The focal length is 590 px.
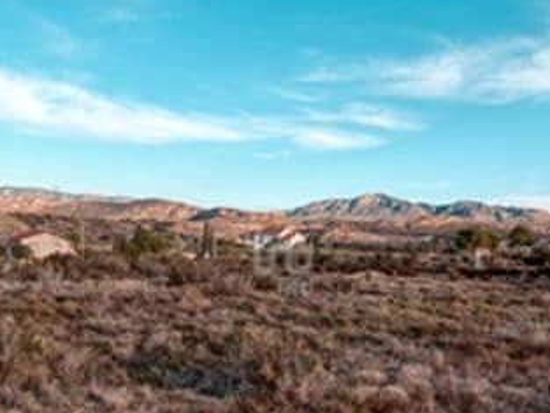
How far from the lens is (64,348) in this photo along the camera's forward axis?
10809mm

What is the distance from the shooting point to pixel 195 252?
2060 inches

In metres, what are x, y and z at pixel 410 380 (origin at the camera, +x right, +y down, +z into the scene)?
(2.20, 2.85, 9.24)

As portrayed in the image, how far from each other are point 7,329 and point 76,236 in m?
54.5

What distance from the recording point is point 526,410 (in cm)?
813

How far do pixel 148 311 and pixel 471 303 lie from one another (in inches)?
450

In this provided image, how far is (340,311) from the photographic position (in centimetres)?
1717

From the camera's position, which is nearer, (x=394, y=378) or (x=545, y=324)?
(x=394, y=378)

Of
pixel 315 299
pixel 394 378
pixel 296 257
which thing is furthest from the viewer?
pixel 296 257

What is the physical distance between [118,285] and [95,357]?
12.6 meters

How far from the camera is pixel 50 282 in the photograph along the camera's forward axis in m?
23.9

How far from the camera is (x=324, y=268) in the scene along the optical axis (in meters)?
38.5

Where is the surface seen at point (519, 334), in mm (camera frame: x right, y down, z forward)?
(5946, 3163, 13922)

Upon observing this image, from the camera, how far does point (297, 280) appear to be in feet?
88.1

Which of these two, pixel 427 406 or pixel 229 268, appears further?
pixel 229 268

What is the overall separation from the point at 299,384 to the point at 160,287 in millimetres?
14785

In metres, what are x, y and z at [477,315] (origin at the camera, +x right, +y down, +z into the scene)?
(6.11, 3.35, 17.36)

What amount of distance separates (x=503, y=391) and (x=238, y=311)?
374 inches

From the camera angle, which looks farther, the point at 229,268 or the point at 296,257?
the point at 296,257

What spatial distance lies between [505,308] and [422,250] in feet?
140

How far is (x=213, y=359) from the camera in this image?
10996mm

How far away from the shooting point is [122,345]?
11.8m

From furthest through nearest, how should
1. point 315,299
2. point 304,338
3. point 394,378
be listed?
point 315,299 > point 304,338 > point 394,378
